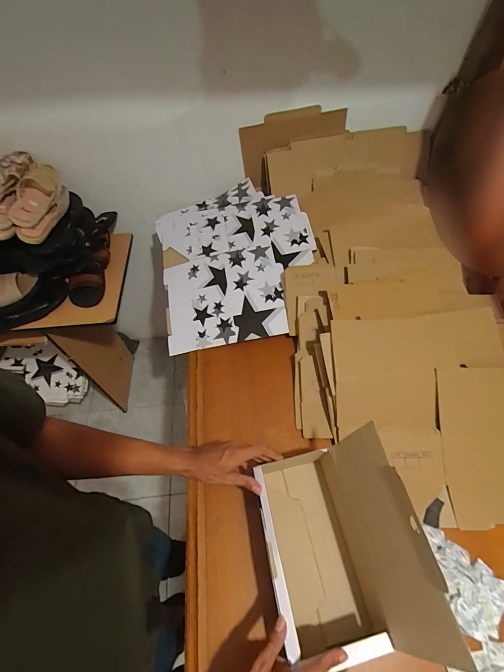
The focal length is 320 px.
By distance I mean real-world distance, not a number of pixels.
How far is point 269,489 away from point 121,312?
4.139 feet

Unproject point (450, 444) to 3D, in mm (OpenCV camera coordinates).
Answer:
(411, 226, 656)

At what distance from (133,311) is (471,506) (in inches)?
59.21

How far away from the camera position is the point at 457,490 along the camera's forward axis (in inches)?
24.85

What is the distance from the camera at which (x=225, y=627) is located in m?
0.54

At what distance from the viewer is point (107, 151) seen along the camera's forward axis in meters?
1.07

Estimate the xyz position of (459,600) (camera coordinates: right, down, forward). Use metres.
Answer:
(0.350, 0.447, 0.535)

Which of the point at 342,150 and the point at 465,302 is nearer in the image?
the point at 465,302

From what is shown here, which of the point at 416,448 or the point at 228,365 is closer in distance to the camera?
the point at 416,448

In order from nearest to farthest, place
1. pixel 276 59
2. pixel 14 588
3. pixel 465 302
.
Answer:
pixel 14 588 < pixel 465 302 < pixel 276 59

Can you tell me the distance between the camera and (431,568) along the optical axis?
387mm

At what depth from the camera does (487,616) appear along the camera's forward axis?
1.720 feet

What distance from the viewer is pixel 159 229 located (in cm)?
102.6

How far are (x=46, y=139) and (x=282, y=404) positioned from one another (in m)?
1.07

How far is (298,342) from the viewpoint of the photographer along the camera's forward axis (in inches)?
31.29

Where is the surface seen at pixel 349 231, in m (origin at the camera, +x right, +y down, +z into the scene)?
(0.273, -0.293, 0.886)

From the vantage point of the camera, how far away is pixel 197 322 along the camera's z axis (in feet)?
2.85

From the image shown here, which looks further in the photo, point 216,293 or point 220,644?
point 216,293

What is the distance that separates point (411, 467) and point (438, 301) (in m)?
0.41

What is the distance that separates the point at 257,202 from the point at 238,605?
1.00 meters

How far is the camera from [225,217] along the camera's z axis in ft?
3.29

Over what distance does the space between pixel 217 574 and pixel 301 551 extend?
162mm

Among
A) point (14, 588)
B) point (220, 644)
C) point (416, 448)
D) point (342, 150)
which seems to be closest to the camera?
point (14, 588)
